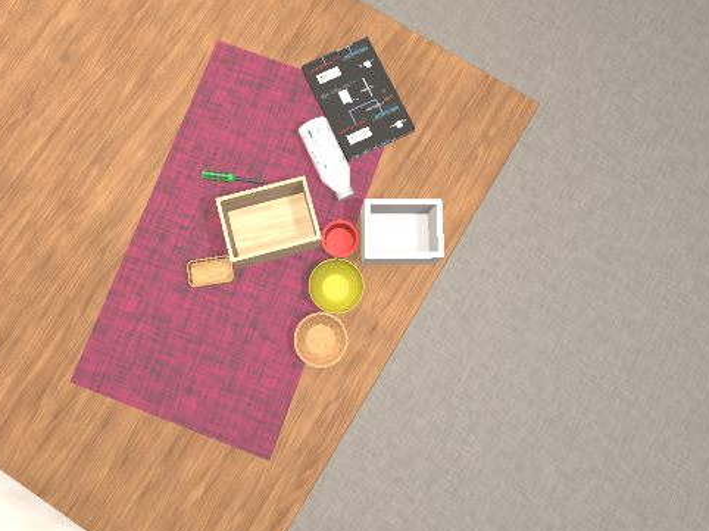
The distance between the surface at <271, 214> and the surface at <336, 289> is 0.173 m.
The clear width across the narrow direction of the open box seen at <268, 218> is 0.096 m.
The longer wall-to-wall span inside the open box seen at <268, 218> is 0.137 m.
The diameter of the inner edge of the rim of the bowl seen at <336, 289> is 0.089 m.
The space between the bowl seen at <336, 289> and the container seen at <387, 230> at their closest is 0.015 m.
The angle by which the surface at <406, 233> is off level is 0 deg.
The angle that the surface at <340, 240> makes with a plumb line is 90 deg.
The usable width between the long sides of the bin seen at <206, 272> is 0.041 m.
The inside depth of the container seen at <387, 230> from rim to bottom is 0.083 m.
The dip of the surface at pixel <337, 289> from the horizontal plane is 0 deg.
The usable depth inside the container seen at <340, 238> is 0.035 m.
